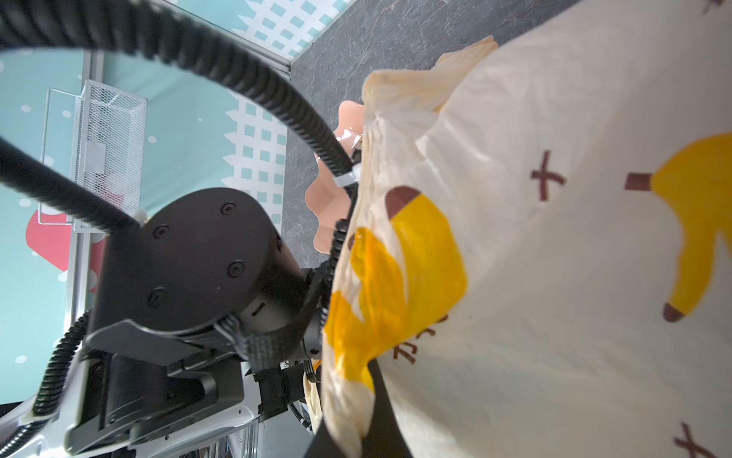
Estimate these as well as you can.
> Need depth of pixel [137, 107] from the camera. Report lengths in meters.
0.530 m
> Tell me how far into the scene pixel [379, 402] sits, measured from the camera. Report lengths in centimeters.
6.7 cm
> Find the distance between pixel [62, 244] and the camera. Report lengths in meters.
0.528 m
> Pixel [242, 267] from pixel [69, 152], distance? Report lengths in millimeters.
714 mm
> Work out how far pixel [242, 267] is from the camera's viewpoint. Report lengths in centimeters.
9.5 cm
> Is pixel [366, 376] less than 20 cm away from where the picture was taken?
Yes
